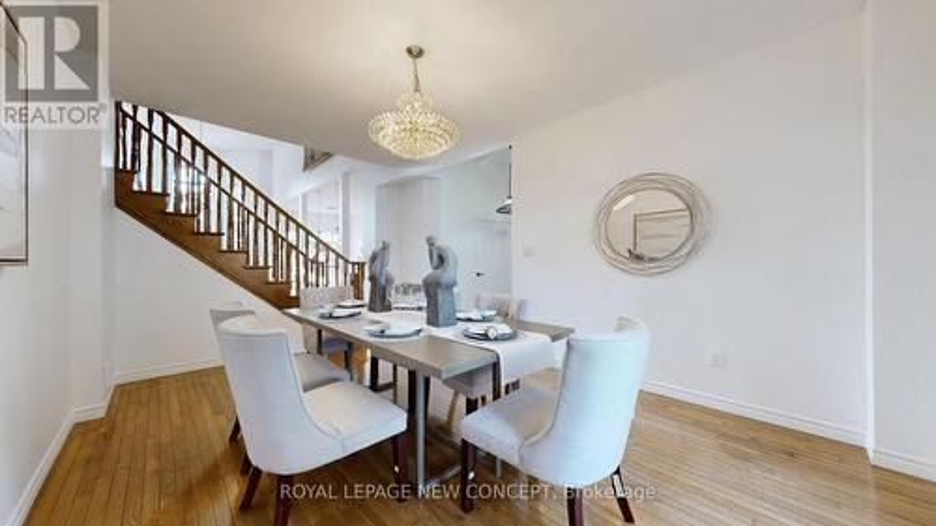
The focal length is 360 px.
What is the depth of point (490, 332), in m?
1.781
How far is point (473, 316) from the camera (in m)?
2.230
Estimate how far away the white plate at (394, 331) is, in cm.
182.3
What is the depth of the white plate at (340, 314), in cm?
229.3
